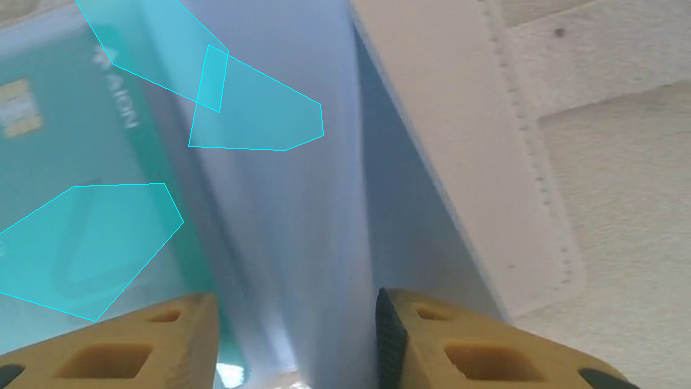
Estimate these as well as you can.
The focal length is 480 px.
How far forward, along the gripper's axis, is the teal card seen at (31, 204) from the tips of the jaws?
0.018m
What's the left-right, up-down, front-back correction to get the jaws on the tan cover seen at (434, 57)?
right: 0.031m, up: 0.039m, forward: 0.041m
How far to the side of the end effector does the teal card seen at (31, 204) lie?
left: 0.059m
